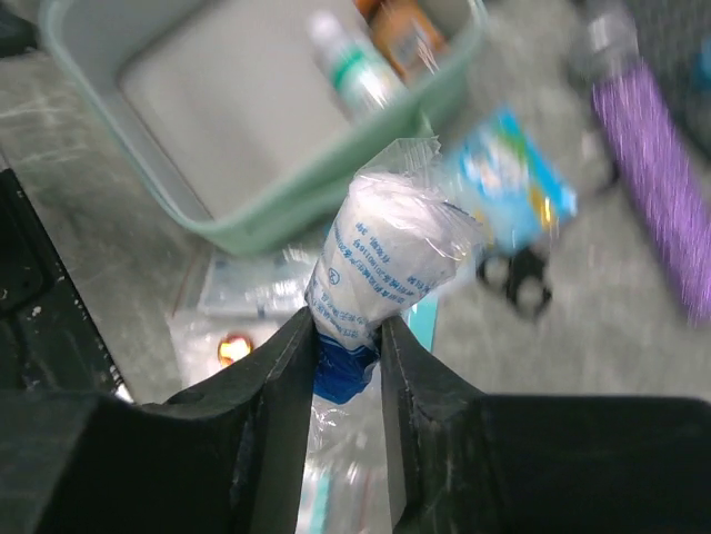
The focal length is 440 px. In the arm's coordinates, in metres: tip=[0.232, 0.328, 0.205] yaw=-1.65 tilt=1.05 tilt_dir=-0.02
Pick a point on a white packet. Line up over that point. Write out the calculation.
White packet: pixel (384, 249)
Going straight down, the gripper lands at: (348, 319)
Error right in the image ≈ 0.015 m
Error up in the image ≈ 0.016 m
Image right, in the arm's axes = (cos(yaw), sin(yaw)) = (cos(-1.65), sin(-1.65)) = (-0.079, -0.997)
Image up, in the arm's axes = (-sin(yaw), cos(yaw)) = (0.997, -0.079)
Move = error right × image right + error up × image up = 0.015 × (-0.079, -0.997) + 0.016 × (0.997, -0.079) = (0.015, -0.016) m
Target = tip + move = (0.232, 0.328) + (0.015, -0.016) = (0.247, 0.312) m
Distance to move = √(0.015² + (-0.016)²) = 0.022 m
Lined up to begin with (within 0.02 m)? 0.022 ≥ 0.02, so no
